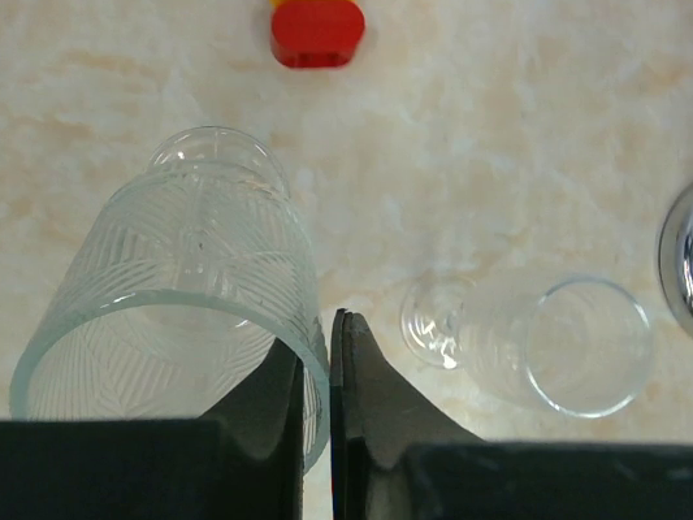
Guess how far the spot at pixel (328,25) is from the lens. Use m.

Roughly 0.372 meters

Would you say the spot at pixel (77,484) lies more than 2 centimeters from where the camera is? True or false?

True

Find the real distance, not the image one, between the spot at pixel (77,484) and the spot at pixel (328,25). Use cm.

Roughly 38.0 centimeters

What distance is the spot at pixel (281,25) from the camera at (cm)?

Roughly 36.8 centimeters

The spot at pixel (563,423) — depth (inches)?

Roughly 16.5 inches

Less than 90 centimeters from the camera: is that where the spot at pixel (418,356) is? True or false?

True

